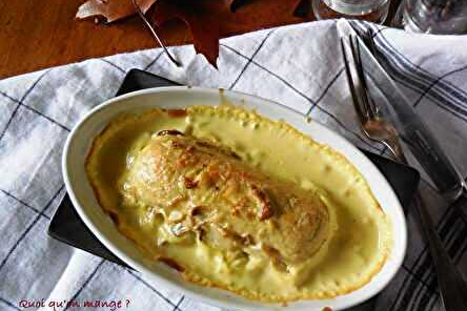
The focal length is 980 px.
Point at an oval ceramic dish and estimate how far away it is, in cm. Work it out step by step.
Position in the image: (173, 276)
Edge pixels: (65, 150), (403, 251)
Apparent size = √((403 - 65)² + (251 - 150)²) = 353 px
Actual size ≈ 19.7 cm
Depth = focal length × actual size / apparent size = 980 × 19.7 / 353 = 54.7 cm
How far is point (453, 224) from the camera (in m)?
0.604
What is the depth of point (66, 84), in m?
0.631
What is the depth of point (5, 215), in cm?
59.4
